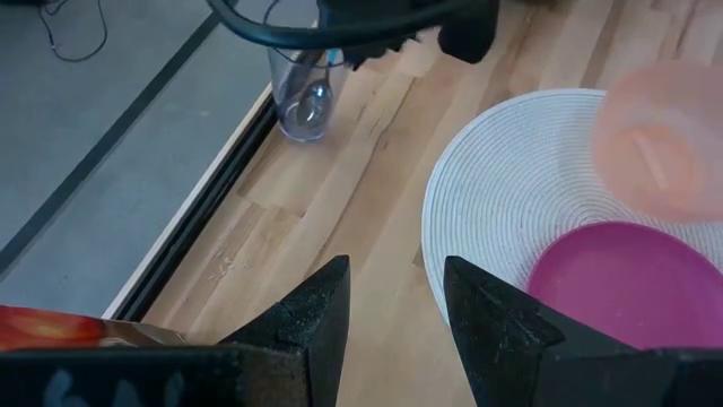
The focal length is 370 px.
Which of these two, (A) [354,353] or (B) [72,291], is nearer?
(A) [354,353]

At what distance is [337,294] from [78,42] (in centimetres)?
231.9

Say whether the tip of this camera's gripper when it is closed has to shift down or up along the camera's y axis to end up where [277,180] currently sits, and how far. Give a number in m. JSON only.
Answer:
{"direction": "up", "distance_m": 0.051}

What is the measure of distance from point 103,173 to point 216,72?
2.074 feet

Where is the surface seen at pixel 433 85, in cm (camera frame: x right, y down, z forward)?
(8.8, -15.6, 46.7)

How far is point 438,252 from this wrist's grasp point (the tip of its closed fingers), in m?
0.293

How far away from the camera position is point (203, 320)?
1.275 ft

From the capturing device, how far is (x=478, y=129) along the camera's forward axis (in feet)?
1.440

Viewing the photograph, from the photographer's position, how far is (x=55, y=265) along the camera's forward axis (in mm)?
1366

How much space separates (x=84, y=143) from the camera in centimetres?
154.9

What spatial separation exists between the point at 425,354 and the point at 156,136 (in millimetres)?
1565

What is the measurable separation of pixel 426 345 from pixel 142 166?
1.513 meters

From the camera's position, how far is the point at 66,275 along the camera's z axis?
53.08 inches

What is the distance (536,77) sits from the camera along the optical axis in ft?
1.510

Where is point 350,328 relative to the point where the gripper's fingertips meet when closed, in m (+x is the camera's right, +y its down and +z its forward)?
(-0.024, 0.105, 0.264)

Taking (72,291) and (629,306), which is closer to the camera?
(629,306)

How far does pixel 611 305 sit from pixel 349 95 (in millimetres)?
374

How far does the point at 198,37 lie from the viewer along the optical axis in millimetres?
1707

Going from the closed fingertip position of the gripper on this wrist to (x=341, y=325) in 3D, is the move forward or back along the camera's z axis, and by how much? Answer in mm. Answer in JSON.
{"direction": "back", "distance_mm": 21}

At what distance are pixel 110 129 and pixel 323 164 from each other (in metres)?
1.560

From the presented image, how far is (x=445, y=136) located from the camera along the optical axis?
44.1cm

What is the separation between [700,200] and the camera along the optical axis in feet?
1.273

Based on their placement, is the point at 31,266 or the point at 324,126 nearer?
the point at 324,126

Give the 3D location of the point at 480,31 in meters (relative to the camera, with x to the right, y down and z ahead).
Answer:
(0.082, -0.125, 0.257)

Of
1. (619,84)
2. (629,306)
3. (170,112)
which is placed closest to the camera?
(629,306)

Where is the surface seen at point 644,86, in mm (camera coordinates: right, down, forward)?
(311, -134, 403)

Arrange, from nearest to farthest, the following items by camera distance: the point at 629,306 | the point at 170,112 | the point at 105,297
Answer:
the point at 629,306 → the point at 105,297 → the point at 170,112
